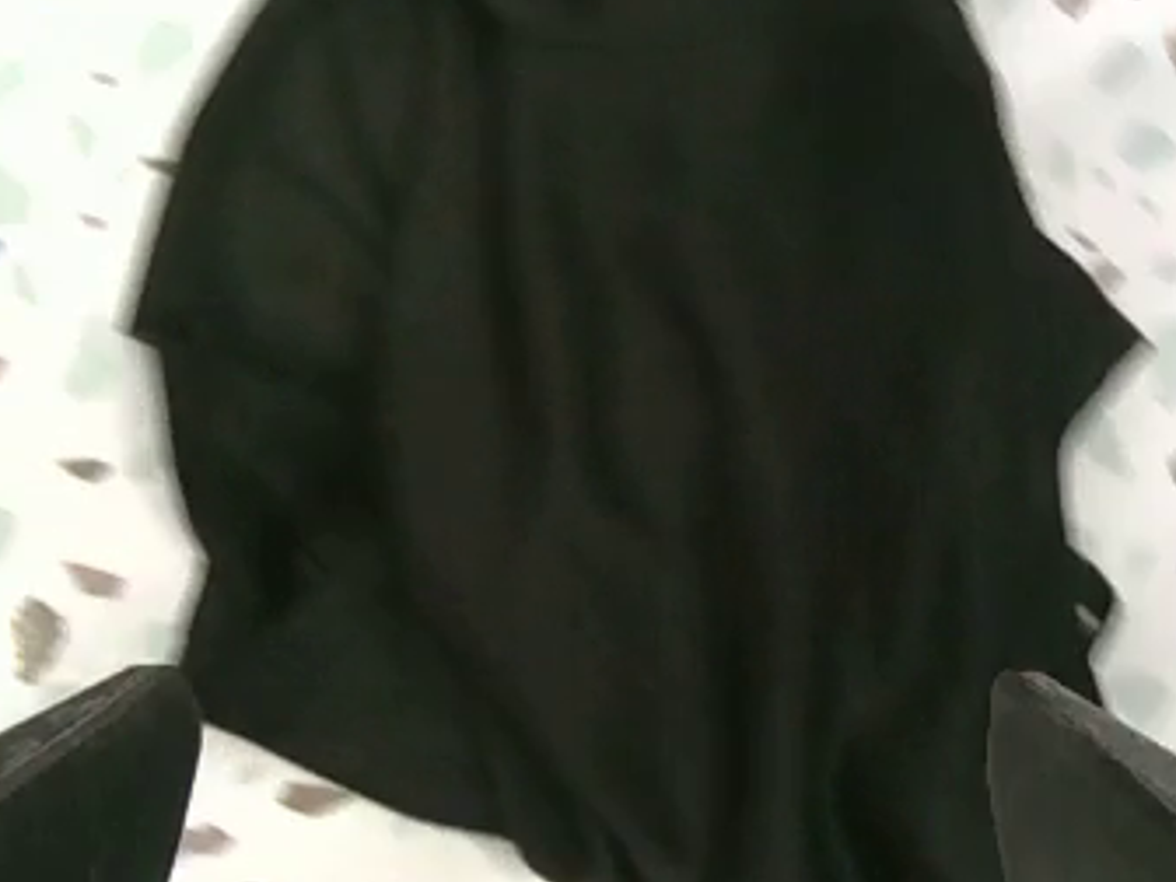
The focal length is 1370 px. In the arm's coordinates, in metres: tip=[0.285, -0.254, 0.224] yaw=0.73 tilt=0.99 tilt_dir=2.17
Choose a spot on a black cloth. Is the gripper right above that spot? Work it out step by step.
Black cloth: at (614, 320)
Spot straight below the gripper: (467, 674)
Gap right in the image ≈ 0.031 m
Gap up in the image ≈ 0.084 m
Image right, in the arm's axes = (cos(yaw), sin(yaw)) = (cos(0.73), sin(0.73)) = (0.745, 0.667)
Image up, in the arm's axes = (-sin(yaw), cos(yaw)) = (-0.667, 0.745)
Move = gap right · image right + gap up · image up = 0.031 · (0.745, 0.667) + 0.084 · (-0.667, 0.745) = (-0.033, 0.083) m
Target = tip + move = (0.285, -0.254) + (-0.033, 0.083) = (0.252, -0.171) m
Distance to move = √((-0.033)² + 0.083²) = 0.089 m
Lined up (within 0.02 m)? 0.089 ≥ 0.02, so no
